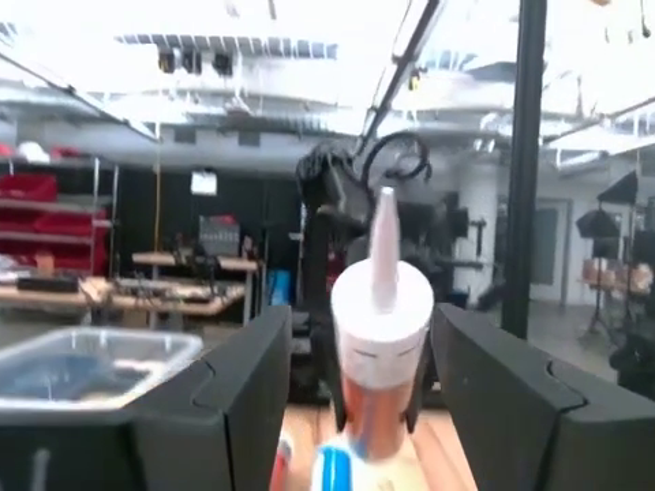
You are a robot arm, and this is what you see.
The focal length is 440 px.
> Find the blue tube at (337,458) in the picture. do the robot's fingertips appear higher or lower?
higher
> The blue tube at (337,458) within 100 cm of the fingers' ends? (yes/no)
yes
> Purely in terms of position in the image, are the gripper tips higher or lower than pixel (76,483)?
higher
